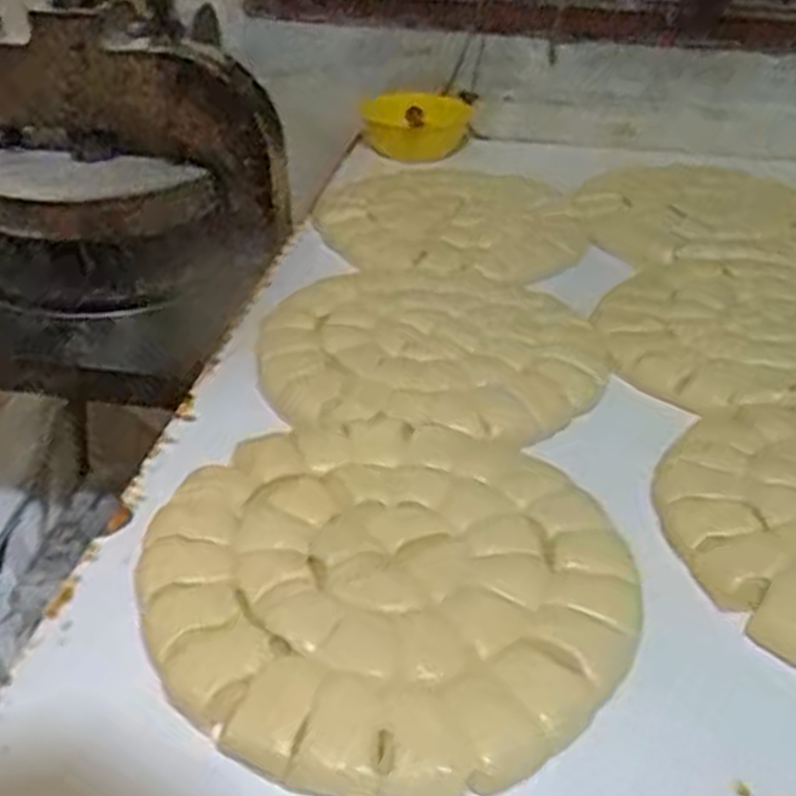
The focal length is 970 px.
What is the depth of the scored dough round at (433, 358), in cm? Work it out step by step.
Endpoints: (257, 340), (609, 374)
True size ≈ 33.0 cm
Apparent size = sqrt((609 - 257)^2 + (374 - 340)^2) = 354 px
Depth = focal length * true size / apparent size = 970 * 33.0 / 354 = 90.4 cm
